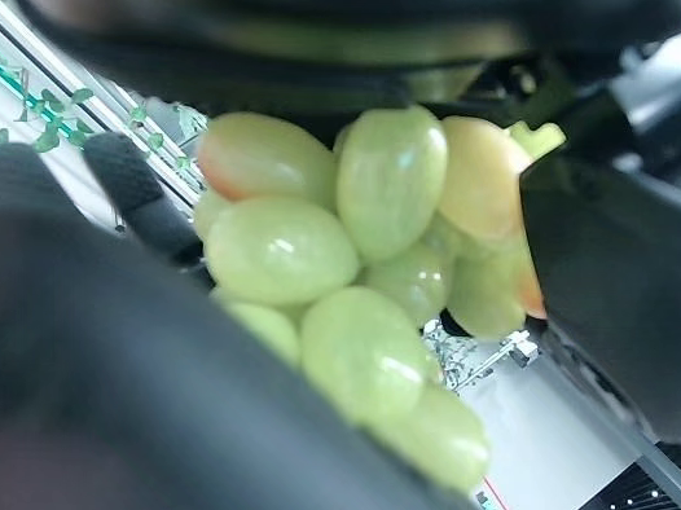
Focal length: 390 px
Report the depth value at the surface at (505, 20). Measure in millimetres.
45 millimetres

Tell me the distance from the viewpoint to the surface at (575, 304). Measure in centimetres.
6.6 centimetres

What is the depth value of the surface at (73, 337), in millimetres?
68 millimetres

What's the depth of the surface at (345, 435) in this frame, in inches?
2.6 inches

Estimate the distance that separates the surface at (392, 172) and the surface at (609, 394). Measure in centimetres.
5.8 centimetres

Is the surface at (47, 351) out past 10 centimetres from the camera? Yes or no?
no

